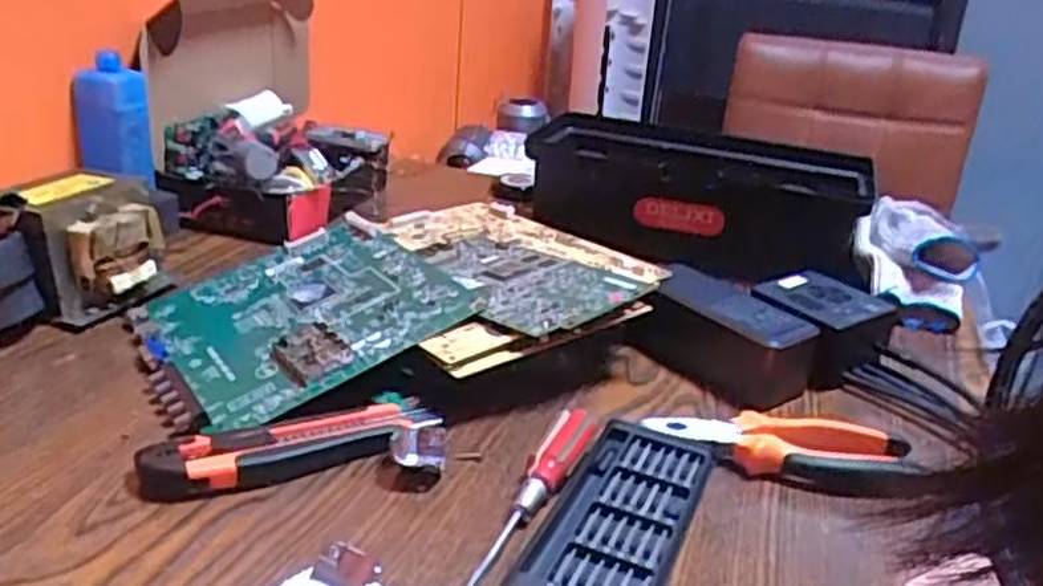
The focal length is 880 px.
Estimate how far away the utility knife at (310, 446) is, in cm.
48.3
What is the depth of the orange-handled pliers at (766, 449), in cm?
52.1
